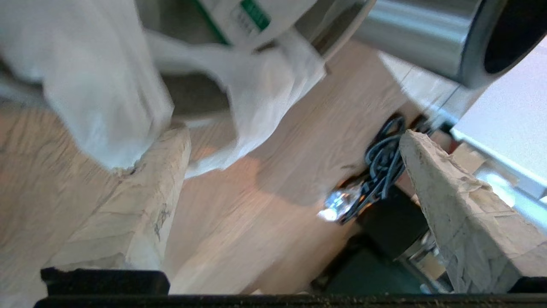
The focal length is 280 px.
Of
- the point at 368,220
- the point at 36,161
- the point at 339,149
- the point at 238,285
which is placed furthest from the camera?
the point at 368,220

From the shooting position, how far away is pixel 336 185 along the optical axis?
3.386 feet

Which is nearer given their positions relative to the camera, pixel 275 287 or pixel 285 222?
pixel 285 222

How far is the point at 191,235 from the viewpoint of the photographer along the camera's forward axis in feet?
2.329

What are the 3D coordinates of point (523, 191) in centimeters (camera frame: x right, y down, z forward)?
(109.2, 16.2, 119.2)

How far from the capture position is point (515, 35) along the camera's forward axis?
29.8 cm

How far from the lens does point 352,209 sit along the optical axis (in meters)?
1.155

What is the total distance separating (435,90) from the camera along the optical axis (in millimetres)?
1000

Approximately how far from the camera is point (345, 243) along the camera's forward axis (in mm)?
1603

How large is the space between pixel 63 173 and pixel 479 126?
120.9cm

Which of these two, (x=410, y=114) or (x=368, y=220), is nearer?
(x=410, y=114)

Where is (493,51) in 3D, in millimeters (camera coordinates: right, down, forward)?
(241, -114, 298)

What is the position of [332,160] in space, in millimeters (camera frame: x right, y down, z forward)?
(189, 18, 899)

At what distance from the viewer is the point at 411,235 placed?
47.73 inches

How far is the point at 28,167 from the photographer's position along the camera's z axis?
15.34 inches

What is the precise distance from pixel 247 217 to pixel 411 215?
2.651 ft

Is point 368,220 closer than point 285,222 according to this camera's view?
No

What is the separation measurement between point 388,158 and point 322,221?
0.373 meters

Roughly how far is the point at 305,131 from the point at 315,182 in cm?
25.7

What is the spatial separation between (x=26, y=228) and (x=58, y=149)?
0.160m

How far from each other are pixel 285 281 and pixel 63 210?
1.160 m

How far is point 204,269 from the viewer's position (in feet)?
2.814

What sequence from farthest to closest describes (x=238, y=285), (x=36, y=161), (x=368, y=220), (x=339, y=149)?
(x=368, y=220) > (x=238, y=285) > (x=339, y=149) > (x=36, y=161)
